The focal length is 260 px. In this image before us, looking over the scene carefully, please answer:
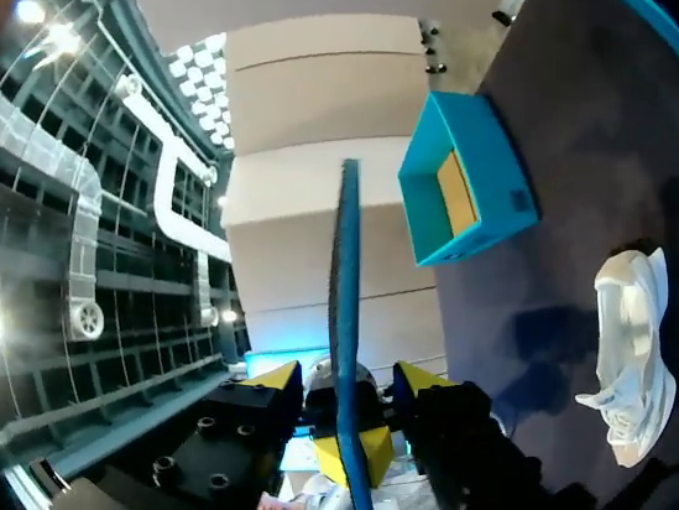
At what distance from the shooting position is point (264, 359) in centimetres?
162.8

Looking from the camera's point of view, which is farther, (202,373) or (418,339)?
(202,373)

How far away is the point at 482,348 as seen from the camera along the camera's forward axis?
0.607 m

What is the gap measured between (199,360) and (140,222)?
388.3 centimetres

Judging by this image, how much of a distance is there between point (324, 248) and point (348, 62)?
159.0 cm

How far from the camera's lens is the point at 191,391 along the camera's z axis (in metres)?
4.888

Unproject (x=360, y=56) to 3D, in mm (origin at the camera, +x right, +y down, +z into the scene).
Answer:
(159, -1697, 1745)

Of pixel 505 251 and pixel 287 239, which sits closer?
pixel 505 251

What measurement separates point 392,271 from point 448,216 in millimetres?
1208

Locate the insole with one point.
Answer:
(344, 274)

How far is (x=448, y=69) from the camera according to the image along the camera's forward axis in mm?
1658

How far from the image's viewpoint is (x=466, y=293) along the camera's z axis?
27.42 inches

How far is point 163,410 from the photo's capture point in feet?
12.520

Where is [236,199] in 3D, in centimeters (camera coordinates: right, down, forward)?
(-74.6, -40.5, 176.8)

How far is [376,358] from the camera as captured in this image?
189.4 cm

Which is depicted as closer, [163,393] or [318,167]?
[318,167]

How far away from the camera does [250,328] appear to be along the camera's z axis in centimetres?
191.0

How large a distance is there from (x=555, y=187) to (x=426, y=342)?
1838 mm
